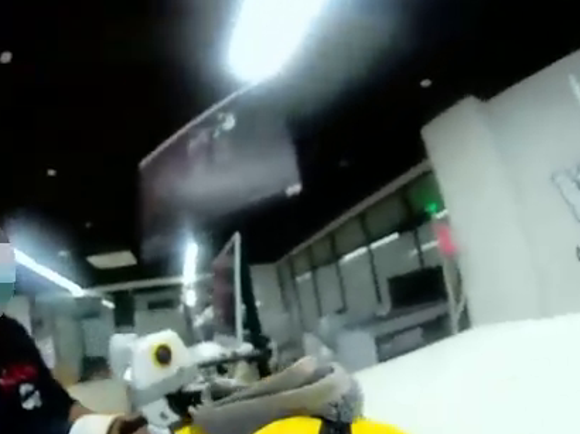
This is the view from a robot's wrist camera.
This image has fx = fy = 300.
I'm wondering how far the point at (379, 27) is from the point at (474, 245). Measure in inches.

The distance is about 82.3 in.

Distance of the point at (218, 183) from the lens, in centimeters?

That's 73.7 cm.

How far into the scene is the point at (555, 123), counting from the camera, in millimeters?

Close to 1745 mm.

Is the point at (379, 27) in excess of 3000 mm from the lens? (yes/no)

No.

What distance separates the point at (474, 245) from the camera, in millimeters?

The depth is 2372 mm.

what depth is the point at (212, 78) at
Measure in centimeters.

I'd estimate 210.0 cm.

